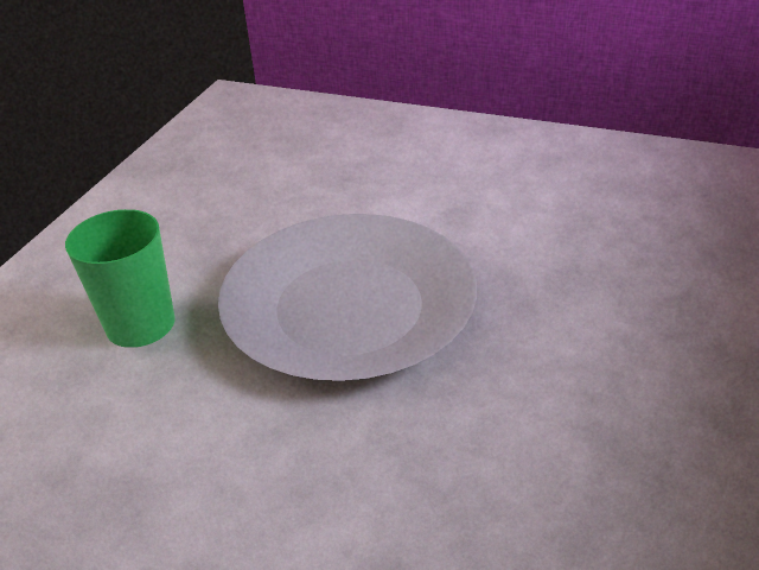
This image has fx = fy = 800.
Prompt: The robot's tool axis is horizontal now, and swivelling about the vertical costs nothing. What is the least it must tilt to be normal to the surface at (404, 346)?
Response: 68°

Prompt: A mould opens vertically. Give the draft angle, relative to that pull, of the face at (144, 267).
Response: 4°

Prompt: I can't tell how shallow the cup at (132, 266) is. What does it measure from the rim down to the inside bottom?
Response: 9 centimeters

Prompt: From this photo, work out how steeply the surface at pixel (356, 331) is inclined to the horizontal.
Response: 0°

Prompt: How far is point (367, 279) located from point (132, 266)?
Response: 22 centimeters

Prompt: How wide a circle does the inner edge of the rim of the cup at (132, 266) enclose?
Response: 7 centimeters

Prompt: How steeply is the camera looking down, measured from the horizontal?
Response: 39°

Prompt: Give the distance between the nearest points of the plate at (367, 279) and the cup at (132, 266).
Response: 4 centimeters

